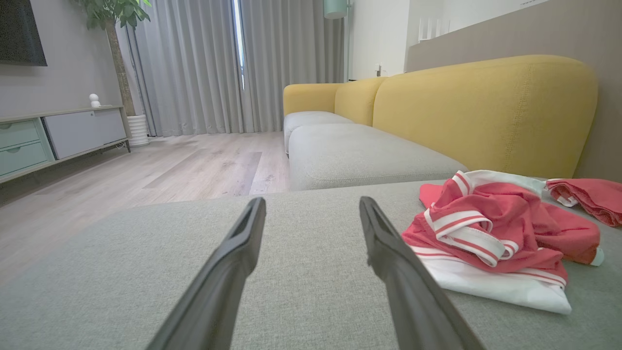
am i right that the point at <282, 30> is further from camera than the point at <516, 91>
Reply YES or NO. YES
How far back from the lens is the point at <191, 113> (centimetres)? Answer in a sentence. The distance between the lens and the point at <191, 113> is 350 centimeters.
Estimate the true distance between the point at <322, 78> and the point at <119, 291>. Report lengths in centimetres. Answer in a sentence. The direct distance between the point at <322, 78> and the point at <119, 291> works out to 376 centimeters.
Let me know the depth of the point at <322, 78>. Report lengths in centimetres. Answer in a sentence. Looking through the camera, the point at <322, 78> is about 356 centimeters away.
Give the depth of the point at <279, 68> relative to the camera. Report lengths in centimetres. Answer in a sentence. The camera is separated from the point at <279, 68> by 344 centimeters.
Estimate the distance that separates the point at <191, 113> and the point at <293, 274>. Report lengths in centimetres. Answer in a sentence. Measured point to point, the point at <191, 113> and the point at <293, 274> are 387 centimeters apart.
